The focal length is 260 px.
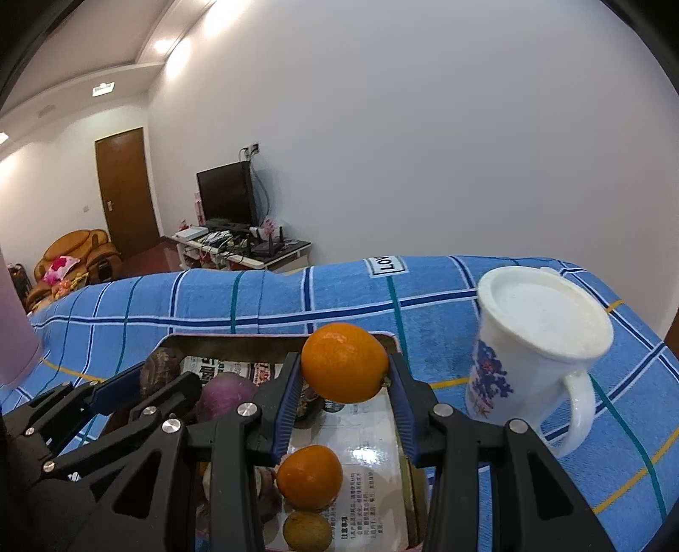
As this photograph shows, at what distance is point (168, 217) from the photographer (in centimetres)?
302.7

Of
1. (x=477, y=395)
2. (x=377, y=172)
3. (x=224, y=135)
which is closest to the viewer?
(x=477, y=395)

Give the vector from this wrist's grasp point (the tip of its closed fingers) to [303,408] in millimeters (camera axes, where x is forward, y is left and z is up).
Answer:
(28, 26, -38)

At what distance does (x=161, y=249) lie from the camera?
321.2 cm

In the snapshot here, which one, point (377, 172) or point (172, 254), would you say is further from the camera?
point (172, 254)

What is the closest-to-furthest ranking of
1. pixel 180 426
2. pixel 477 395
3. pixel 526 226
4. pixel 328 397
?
pixel 180 426 → pixel 328 397 → pixel 477 395 → pixel 526 226

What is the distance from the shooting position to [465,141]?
0.811m

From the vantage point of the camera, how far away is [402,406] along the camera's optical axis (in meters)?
0.085

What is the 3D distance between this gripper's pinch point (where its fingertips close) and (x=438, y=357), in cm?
11.4

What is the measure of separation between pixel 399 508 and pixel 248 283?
0.234 metres

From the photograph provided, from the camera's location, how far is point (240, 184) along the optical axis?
150.0cm

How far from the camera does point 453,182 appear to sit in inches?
36.41

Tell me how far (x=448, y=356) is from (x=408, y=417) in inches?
5.88

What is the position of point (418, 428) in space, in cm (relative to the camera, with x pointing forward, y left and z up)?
(7.0, -2.3, -4.1)

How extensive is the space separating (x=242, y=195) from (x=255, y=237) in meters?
0.330

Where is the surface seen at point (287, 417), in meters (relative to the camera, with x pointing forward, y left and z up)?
(0.082, 0.019, -0.043)

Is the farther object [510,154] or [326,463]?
[510,154]

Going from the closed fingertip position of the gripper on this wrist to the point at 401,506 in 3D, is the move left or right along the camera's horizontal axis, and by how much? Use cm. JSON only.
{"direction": "right", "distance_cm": 3.3}

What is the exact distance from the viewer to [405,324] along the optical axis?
220 millimetres

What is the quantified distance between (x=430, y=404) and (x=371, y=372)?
0.029 meters

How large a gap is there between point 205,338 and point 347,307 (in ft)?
0.414

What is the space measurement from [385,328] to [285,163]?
147.8 centimetres

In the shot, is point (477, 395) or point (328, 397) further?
point (477, 395)

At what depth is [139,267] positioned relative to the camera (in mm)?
2727

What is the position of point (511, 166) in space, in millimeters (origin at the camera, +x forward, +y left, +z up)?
(745, -638, 477)

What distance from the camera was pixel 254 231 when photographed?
1.515m

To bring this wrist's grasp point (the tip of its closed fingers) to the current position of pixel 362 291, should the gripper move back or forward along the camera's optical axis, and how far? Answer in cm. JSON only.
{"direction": "forward", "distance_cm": 10.6}
